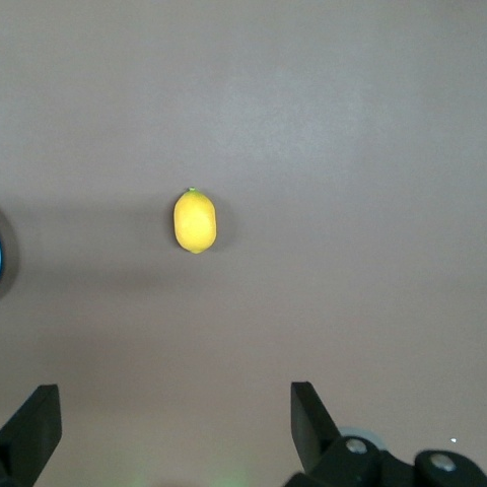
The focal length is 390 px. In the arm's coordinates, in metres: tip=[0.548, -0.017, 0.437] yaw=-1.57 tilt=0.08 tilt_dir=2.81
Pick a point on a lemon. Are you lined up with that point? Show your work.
Lemon: pixel (194, 213)
Going straight down, the gripper lands at: (198, 235)
Offset right in the image ≈ -0.006 m
Offset up in the image ≈ 0.029 m
Image right, in the arm's axes = (cos(yaw), sin(yaw)) = (cos(-1.57), sin(-1.57)) = (0.001, -1.000)
Image up, in the arm's axes = (-sin(yaw), cos(yaw)) = (1.000, 0.001)
Move = offset right * image right + offset up * image up = -0.006 * (0.001, -1.000) + 0.029 * (1.000, 0.001) = (0.029, 0.006) m
Target = tip + move = (0.548, -0.017) + (0.029, 0.006) = (0.577, -0.011) m
Distance to move = sqrt(0.029^2 + 0.006^2) = 0.030 m
Lined up (within 0.02 m)? 0.030 >= 0.02, so no
